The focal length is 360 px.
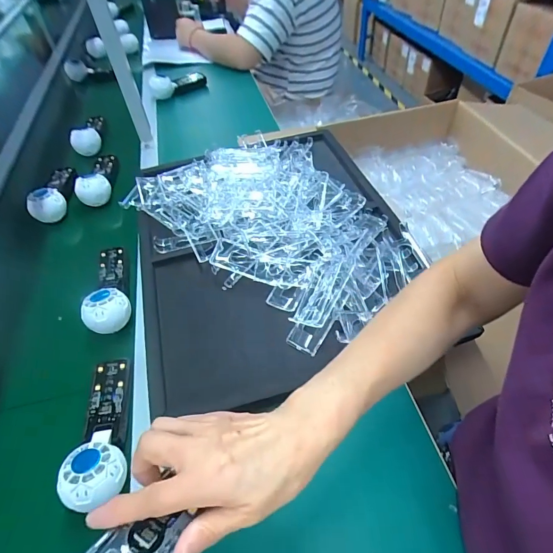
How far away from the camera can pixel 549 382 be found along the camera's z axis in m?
0.20

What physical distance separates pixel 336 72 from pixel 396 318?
1.33m

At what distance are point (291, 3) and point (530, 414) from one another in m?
1.31

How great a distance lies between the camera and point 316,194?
24.34 inches

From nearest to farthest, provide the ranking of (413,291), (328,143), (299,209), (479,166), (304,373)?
(413,291)
(304,373)
(299,209)
(328,143)
(479,166)

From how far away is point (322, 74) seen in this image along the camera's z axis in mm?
1415

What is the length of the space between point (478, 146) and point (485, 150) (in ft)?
0.09

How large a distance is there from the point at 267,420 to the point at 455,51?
8.172 ft

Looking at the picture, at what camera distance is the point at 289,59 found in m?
1.34

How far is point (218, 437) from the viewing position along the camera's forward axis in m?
0.25

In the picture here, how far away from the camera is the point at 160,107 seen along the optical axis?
1.13 m

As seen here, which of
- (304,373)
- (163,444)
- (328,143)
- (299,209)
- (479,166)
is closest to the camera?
(163,444)

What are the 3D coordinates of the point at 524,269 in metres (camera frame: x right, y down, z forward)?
(0.168, -0.005, 0.246)

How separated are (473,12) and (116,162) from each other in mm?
2039

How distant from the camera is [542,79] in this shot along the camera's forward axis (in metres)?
1.44

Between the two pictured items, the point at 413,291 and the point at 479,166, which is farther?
the point at 479,166

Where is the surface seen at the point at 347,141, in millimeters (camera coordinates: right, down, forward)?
(181, -344, 927)

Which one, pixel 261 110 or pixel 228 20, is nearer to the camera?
pixel 261 110

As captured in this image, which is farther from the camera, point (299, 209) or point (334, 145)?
point (334, 145)

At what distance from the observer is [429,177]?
913 mm

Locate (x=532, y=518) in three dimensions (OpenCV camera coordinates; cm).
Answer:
(15.1, 14.2, 21.5)

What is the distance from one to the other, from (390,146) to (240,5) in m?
1.46

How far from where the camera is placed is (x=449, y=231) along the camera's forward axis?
0.77m
